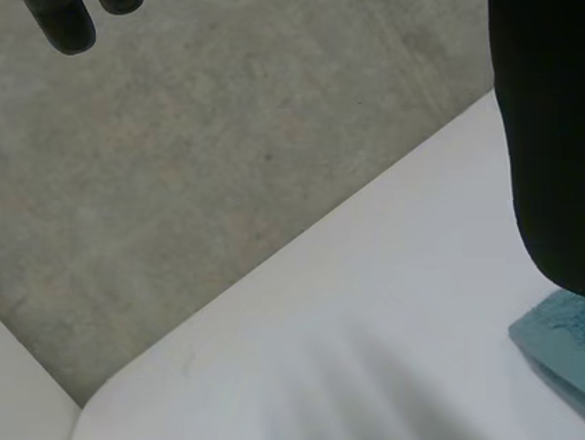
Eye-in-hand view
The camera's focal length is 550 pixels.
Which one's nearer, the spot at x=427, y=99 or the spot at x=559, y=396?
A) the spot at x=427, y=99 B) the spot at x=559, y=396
B
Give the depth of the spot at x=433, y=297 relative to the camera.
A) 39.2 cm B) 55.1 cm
A
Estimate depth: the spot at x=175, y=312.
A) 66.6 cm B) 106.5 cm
A
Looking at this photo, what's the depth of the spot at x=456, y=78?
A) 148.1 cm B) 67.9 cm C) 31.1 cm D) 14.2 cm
B
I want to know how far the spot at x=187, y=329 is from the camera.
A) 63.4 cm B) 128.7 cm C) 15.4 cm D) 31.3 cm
A
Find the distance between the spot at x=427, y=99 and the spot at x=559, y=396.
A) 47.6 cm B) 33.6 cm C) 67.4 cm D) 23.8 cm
A
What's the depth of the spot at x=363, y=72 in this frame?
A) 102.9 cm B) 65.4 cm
B
